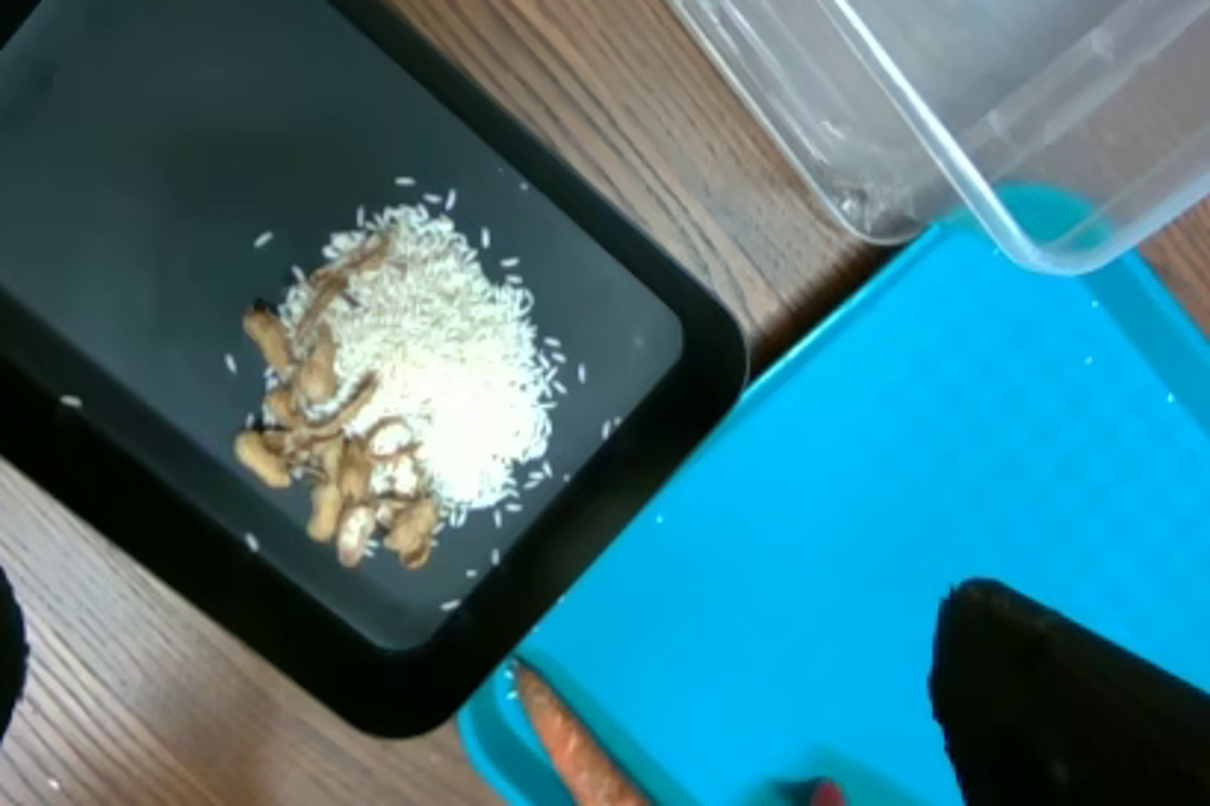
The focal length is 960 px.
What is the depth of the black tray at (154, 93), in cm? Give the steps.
Actual size ≈ 19.4 cm
Opposite edges: (66, 500), (447, 65)
Size in pixels = √((447 − 66)² + (500 − 65)²) = 578 px
Distance = focal length × actual size ÷ size in pixels = 960 × 19.4 ÷ 578 = 32.2 cm
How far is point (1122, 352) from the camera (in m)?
0.363
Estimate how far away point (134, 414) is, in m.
0.339
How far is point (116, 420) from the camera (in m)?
0.339
